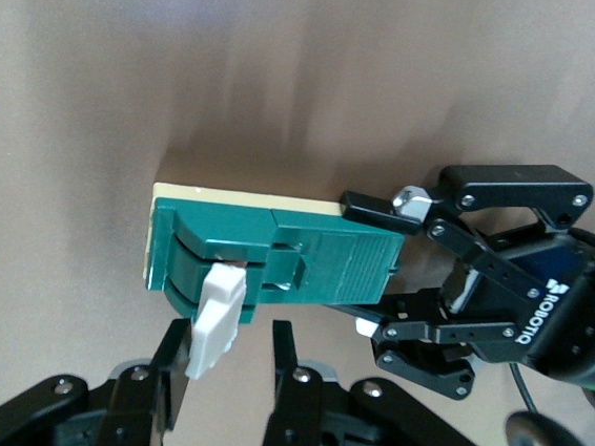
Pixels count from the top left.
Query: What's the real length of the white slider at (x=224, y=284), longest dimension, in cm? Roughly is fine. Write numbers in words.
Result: Four centimetres
